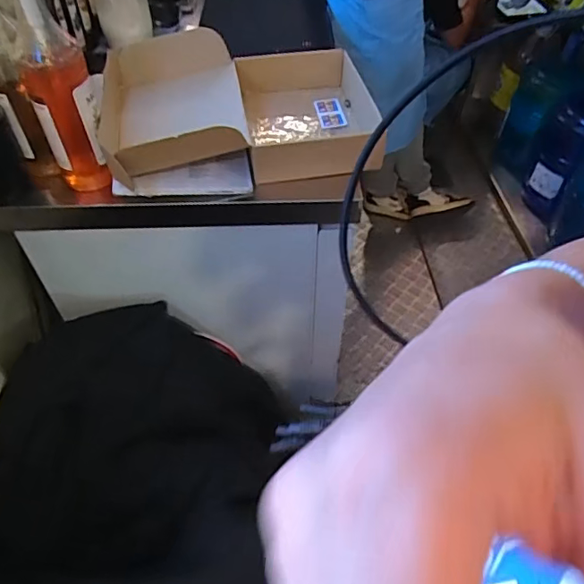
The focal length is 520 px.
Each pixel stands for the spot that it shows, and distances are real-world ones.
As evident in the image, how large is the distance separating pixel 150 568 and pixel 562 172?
165.1cm

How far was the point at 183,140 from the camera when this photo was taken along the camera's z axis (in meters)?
0.681

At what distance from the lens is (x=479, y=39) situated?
197.4 centimetres

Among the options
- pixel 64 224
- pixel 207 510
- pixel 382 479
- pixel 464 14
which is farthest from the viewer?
pixel 464 14

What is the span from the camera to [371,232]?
1.872m

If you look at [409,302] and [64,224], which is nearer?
[64,224]

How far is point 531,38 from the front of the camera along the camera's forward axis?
202.7 cm

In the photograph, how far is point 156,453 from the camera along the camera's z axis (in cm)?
84.8

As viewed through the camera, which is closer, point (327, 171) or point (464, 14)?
point (327, 171)

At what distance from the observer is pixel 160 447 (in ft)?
2.803

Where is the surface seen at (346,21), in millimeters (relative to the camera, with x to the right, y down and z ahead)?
(129, -639, 1179)

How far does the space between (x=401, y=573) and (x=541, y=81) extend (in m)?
2.071

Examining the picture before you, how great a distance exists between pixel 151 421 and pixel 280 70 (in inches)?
25.81

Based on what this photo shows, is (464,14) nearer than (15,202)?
No

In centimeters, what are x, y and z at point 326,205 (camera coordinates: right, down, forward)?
(5.3, -13.3, 78.1)

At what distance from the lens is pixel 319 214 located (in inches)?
31.41

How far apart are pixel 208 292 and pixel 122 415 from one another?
0.252 metres

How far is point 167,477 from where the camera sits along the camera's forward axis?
32.87 inches

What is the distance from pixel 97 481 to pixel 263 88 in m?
0.720

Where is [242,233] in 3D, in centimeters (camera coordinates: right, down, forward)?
(-7.9, -9.4, 82.1)

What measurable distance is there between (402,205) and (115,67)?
47.97 inches

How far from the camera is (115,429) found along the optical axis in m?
0.851

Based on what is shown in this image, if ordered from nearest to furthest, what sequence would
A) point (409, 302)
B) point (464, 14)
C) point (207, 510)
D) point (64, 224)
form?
point (207, 510) < point (64, 224) < point (409, 302) < point (464, 14)
